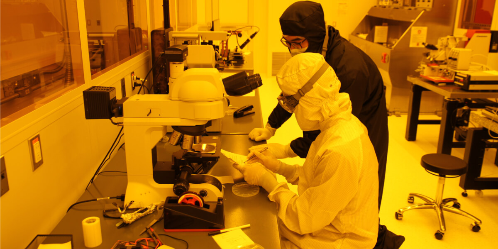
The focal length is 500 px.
From one end to the other, the pen @ x=228, y=229 is roughly 0.13 metres.
Between the pen @ x=228, y=229 and the white latex glove @ x=276, y=150, the distance is 0.71 metres.
The pen @ x=228, y=229 measures 0.01 metres across.
